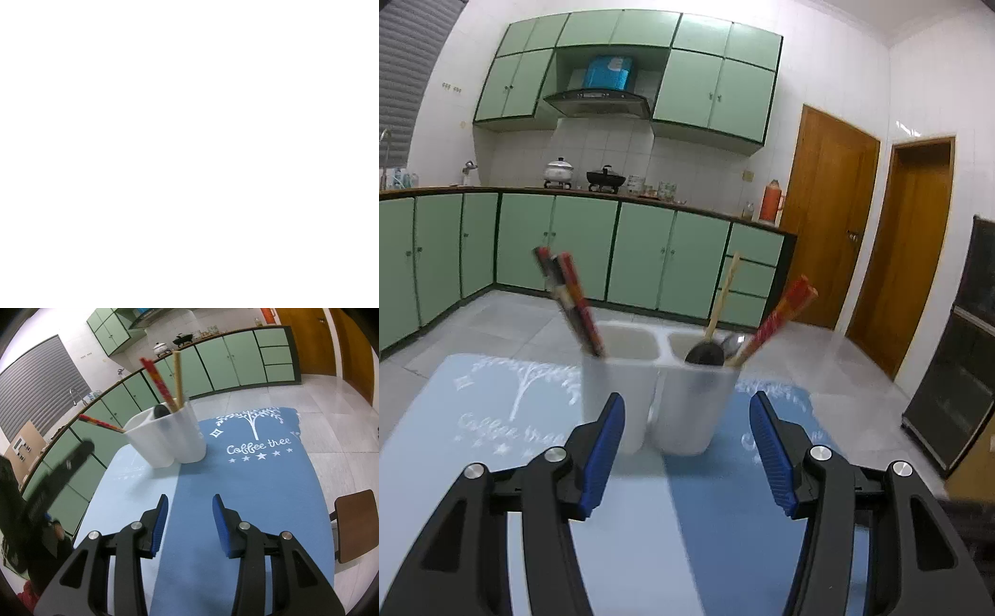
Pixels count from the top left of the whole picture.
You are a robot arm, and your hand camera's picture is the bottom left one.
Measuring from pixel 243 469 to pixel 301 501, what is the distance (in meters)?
0.116

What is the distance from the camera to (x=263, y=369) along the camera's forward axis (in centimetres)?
130.0

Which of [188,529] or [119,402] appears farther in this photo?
[119,402]

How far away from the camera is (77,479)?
1.139 meters

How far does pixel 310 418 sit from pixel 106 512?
1434 millimetres

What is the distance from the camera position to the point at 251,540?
6.4cm

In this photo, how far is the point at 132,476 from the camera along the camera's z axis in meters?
0.373

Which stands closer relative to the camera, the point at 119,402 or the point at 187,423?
the point at 187,423

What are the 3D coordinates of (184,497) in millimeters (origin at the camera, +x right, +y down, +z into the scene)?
(-11, 63, 258)

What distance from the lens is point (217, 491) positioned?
0.779 ft

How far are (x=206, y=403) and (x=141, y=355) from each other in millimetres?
1684

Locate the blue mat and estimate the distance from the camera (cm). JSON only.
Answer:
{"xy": [249, 497], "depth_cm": 20.5}

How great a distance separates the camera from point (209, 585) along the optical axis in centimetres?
13.8

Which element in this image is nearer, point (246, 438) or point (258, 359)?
point (246, 438)

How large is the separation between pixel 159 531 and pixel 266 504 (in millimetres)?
165

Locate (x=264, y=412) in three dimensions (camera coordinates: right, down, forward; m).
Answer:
(0.189, -0.128, 0.319)

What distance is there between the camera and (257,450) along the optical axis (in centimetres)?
25.7

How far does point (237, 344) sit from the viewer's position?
1.169m
